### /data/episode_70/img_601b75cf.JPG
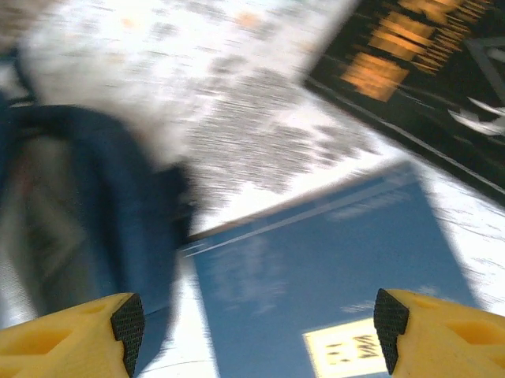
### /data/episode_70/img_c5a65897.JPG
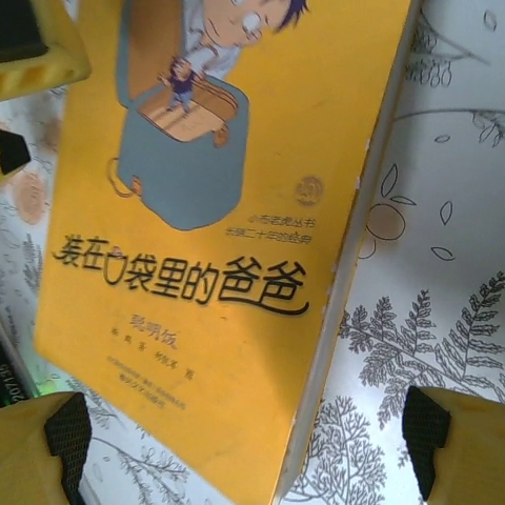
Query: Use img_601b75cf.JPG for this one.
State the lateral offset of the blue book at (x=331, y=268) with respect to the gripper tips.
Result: Close to 5.2 centimetres right.
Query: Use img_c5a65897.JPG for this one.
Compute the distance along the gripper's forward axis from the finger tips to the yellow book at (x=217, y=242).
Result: I'd say 6.3 centimetres.
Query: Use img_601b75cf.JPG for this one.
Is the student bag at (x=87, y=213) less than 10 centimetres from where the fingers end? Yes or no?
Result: no
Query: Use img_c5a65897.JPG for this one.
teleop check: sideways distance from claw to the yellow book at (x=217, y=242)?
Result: Just about 0.9 centimetres left.
